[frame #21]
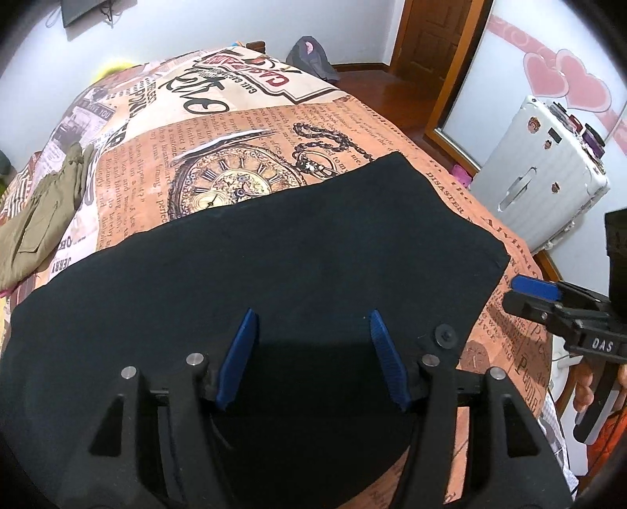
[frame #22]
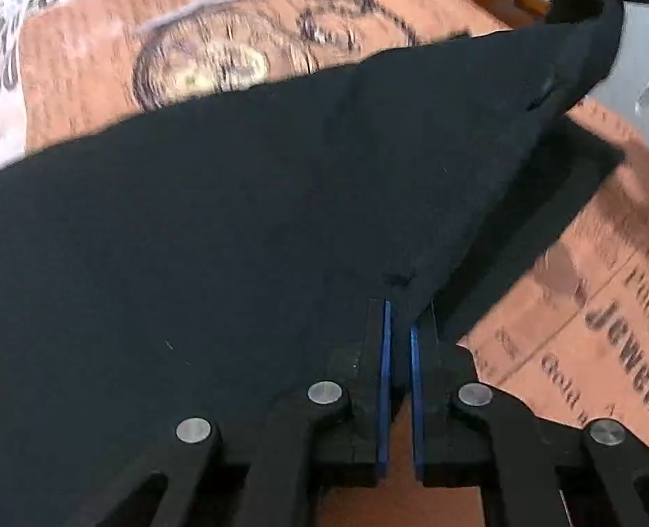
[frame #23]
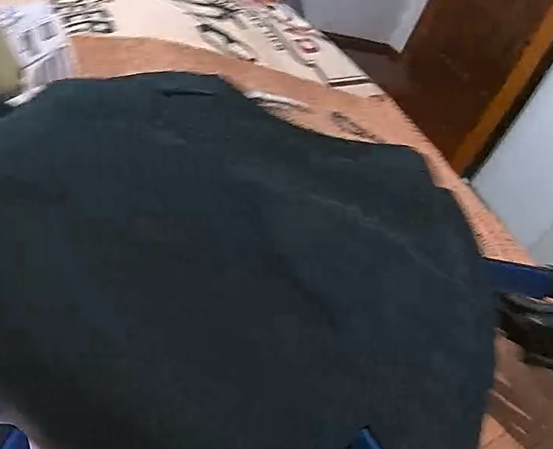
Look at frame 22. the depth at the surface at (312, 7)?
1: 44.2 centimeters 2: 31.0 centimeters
2

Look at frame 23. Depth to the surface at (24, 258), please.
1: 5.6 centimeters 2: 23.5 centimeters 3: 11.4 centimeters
3

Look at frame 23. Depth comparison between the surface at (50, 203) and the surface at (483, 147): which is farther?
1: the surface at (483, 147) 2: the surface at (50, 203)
1

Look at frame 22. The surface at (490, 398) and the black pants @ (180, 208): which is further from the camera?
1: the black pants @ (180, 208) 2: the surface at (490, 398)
1

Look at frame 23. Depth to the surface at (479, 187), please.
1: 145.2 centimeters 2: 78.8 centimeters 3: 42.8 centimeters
1

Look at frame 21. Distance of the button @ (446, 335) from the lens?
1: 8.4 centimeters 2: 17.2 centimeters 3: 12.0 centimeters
3

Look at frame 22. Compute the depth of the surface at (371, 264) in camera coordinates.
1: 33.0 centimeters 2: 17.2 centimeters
2

